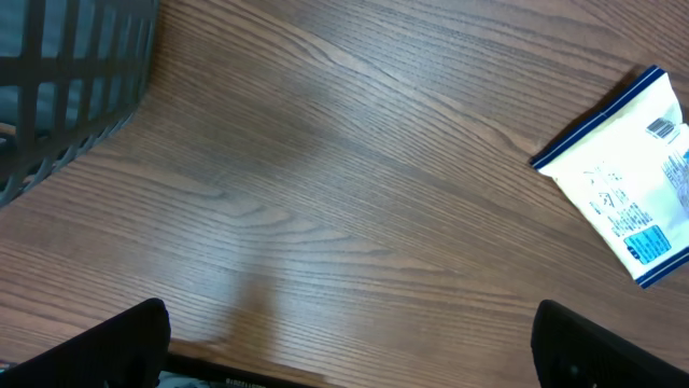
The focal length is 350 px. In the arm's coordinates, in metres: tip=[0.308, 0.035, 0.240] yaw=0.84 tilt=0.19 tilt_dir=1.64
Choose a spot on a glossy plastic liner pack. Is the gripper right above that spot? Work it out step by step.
Glossy plastic liner pack: at (616, 163)
Where the gripper would land: (310, 147)
Offset right in the picture ≈ 0.320 m
Offset up in the picture ≈ -0.019 m
Picture right, in the arm's axes = (cos(yaw), sin(yaw)) = (cos(0.84), sin(0.84)) = (0.667, 0.745)
Picture up, in the arm's axes = (-sin(yaw), cos(yaw)) = (-0.745, 0.667)
Move = offset right × picture right + offset up × picture up = 0.320 × (0.667, 0.745) + (-0.019) × (-0.745, 0.667) = (0.228, 0.226) m
Goal = tip + move = (0.308, 0.035) + (0.228, 0.226) = (0.536, 0.261) m
Length of the move = √(0.228² + 0.226²) = 0.321 m
Lined up (within 0.02 m)? 0.321 ≥ 0.02, so no
